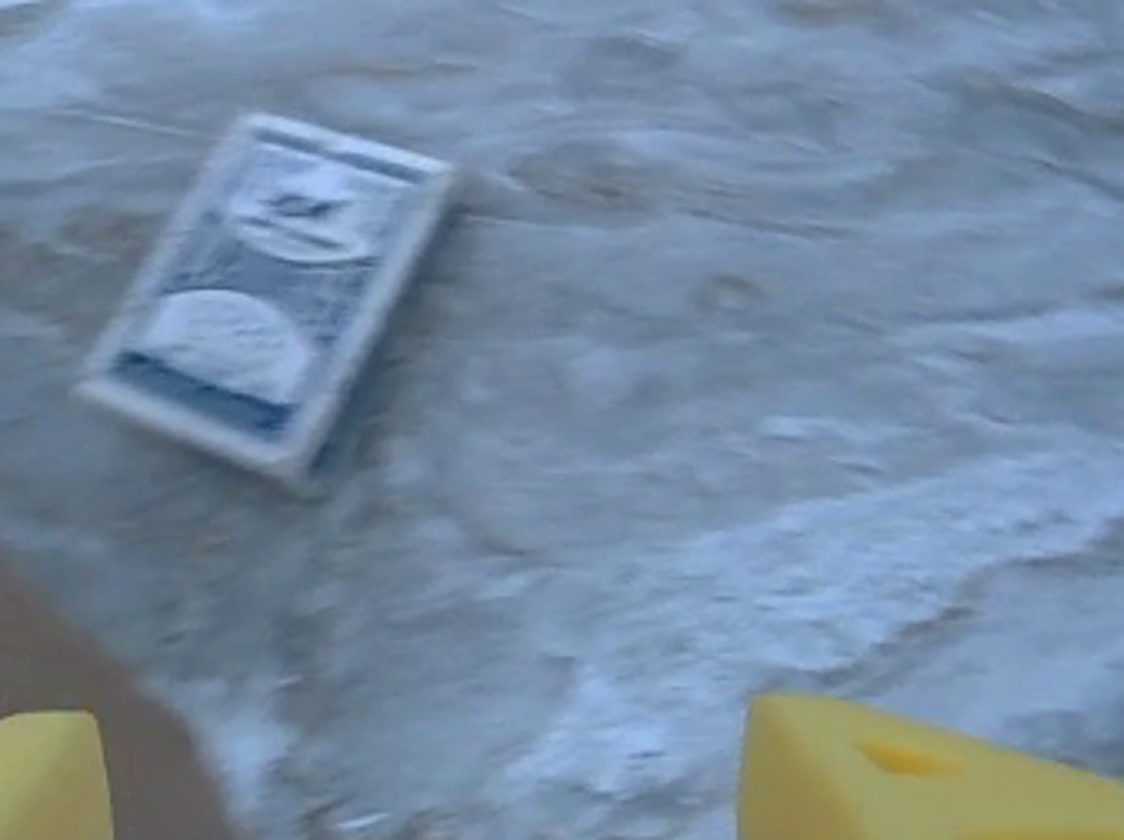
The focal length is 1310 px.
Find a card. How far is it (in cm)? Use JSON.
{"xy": [275, 295], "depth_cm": 32.1}
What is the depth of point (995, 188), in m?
0.31
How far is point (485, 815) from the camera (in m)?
0.27
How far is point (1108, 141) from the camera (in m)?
0.31
